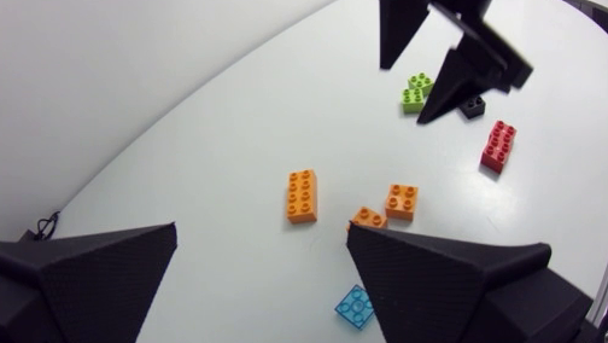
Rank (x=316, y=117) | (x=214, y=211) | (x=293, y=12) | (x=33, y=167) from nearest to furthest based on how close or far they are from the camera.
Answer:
(x=214, y=211) < (x=316, y=117) < (x=33, y=167) < (x=293, y=12)

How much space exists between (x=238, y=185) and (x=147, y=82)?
430mm

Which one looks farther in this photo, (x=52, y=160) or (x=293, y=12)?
(x=293, y=12)

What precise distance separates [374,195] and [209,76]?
1.905ft

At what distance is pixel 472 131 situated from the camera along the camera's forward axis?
31.4 cm

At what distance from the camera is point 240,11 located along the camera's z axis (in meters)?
0.639

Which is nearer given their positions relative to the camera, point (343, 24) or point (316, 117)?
point (316, 117)

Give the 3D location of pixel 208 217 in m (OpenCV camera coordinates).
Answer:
(-0.136, 0.068, 0.373)

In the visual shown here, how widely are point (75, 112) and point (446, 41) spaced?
863mm

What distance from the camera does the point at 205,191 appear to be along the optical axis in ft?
1.341

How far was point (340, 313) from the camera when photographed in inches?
8.79

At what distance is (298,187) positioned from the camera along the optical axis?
33.0 centimetres

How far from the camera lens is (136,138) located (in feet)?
2.109

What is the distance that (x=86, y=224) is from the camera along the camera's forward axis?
47.3cm

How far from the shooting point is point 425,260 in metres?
0.068

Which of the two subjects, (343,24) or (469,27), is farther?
(343,24)

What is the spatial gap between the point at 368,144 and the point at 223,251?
0.236 meters

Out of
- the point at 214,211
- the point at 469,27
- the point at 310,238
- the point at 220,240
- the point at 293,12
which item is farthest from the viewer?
the point at 293,12

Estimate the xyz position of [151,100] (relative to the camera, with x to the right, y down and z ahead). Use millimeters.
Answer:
(-393, -184, 617)

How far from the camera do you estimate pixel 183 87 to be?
658mm

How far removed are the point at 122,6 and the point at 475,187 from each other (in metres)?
0.747

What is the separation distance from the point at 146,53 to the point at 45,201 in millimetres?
530

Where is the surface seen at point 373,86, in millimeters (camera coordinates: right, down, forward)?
(119, -139, 434)
